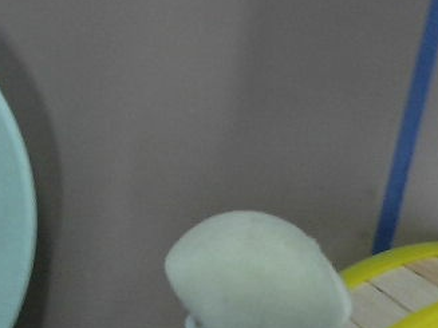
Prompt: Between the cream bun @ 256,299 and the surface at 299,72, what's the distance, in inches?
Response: About 5.6 in.

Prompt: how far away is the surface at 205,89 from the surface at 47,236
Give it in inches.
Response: About 3.4 in.

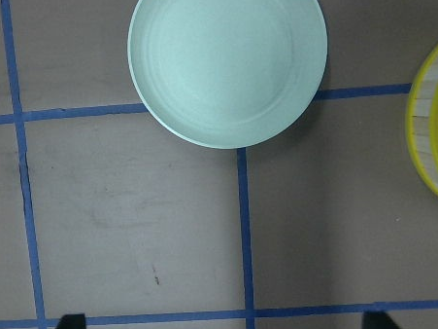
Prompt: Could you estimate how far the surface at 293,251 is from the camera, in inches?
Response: About 19.9 in.

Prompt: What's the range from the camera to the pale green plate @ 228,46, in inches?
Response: About 18.6 in.

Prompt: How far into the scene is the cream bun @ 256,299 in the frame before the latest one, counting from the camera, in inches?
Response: About 5.8 in.

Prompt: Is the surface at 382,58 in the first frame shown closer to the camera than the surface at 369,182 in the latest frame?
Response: Yes.

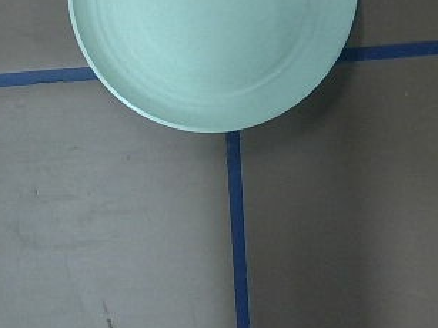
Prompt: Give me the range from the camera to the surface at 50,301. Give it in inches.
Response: About 19.8 in.

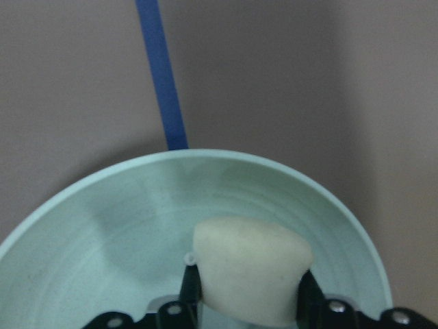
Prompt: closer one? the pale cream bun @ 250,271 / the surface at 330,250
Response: The pale cream bun @ 250,271.

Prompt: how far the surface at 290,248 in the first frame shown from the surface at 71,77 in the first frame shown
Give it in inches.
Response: About 5.0 in.

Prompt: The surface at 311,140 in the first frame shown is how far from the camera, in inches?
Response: About 10.7 in.

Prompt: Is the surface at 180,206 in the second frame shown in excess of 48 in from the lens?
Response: No.

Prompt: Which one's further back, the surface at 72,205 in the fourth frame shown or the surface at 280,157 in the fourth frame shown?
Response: The surface at 280,157 in the fourth frame shown.

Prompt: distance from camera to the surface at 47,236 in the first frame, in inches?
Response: About 9.8 in.

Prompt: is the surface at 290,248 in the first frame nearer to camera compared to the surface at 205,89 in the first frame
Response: Yes.

